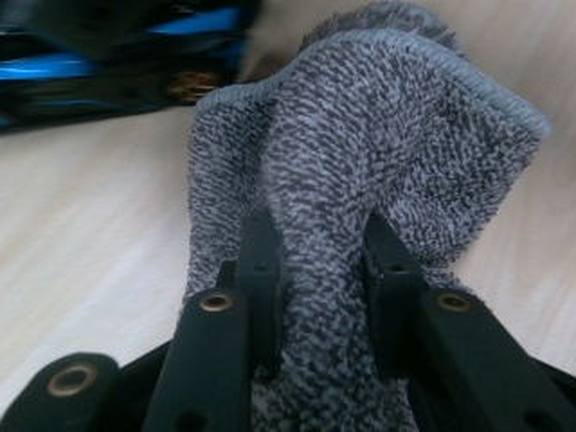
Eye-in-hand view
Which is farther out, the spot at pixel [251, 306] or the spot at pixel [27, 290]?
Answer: The spot at pixel [27, 290]
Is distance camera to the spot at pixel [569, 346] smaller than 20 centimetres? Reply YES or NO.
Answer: YES
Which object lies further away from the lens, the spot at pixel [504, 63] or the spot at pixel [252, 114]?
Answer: The spot at pixel [504, 63]
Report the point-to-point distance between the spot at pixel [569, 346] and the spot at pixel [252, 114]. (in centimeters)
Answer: ~13.5 centimetres
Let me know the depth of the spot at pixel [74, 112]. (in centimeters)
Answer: ~13.4 centimetres
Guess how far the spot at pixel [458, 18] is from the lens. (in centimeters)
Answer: ~19.5 centimetres
